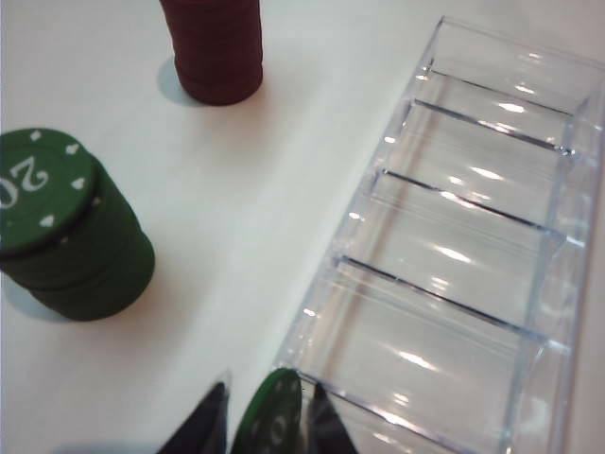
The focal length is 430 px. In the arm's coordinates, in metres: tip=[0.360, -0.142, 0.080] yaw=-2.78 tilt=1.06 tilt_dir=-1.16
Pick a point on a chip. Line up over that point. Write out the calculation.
Chip: pixel (271, 416)
Spot straight below the gripper: (274, 408)
Gap right in the image ≈ -0.001 m
Gap up in the image ≈ -0.002 m
Image right, in the arm's axes = (cos(yaw), sin(yaw)) = (cos(-2.78), sin(-2.78)) = (-0.935, -0.354)
Image up, in the arm's axes = (-sin(yaw), cos(yaw)) = (0.354, -0.935)
Move = gap right * image right + gap up * image up = -0.001 * (-0.935, -0.354) + (-0.002) * (0.354, -0.935) = (0.000, 0.002) m
Goal = tip + move = (0.360, -0.142) + (0.000, 0.002) = (0.360, -0.140) m
Distance to move = sqrt(0.000^2 + 0.002^2) = 0.002 m
Already lined up (within 0.02 m)? 0.002 < 0.02, so yes
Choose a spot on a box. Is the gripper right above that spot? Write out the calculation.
Box: pixel (473, 285)
Spot straight below the gripper: (274, 408)
Gap right in the image ≈ 0.065 m
Gap up in the image ≈ 0.049 m
Image right, in the arm's axes = (cos(yaw), sin(yaw)) = (cos(-2.78), sin(-2.78)) = (-0.935, -0.354)
Image up, in the arm's axes = (-sin(yaw), cos(yaw)) = (0.354, -0.935)
Move = gap right * image right + gap up * image up = 0.065 * (-0.935, -0.354) + 0.049 * (0.354, -0.935) = (-0.043, -0.069) m
Goal = tip + move = (0.360, -0.142) + (-0.043, -0.069) = (0.317, -0.211) m
Distance to move = sqrt((-0.043)^2 + (-0.069)^2) = 0.081 m
Lined up (within 0.02 m)? 0.081 >= 0.02, so no
